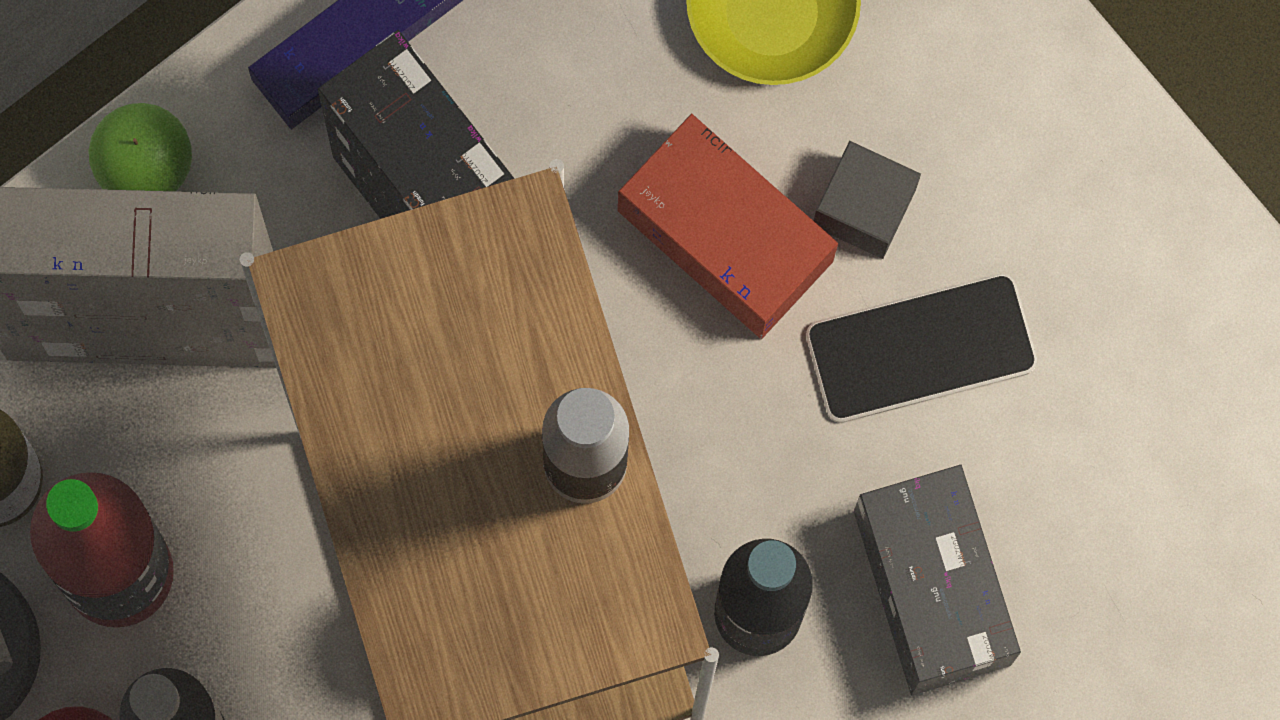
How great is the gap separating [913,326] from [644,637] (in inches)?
26.65

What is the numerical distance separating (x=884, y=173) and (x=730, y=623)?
1.094ft

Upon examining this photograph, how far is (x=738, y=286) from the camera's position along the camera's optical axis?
3181 millimetres

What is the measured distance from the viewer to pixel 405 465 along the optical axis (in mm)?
2624

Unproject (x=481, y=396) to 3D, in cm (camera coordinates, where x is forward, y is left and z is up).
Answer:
(263.1, 8.8, -2.0)

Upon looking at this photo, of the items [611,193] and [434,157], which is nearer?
[434,157]

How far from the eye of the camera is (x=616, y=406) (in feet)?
8.26

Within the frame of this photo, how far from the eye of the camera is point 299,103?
10.591 ft

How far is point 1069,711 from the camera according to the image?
319.6 cm

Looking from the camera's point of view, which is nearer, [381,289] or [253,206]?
[381,289]

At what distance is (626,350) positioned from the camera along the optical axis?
10.622 feet

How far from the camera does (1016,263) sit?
3.25 m

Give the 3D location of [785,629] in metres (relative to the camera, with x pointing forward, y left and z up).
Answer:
(3.085, -0.095, -0.176)

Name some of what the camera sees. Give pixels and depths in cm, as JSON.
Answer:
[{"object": "bottle", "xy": [585, 445], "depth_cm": 248.0}, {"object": "box", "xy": [726, 226], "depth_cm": 318.9}]

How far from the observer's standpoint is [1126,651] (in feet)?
10.51

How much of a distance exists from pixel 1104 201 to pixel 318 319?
803mm

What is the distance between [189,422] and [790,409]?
0.41 metres
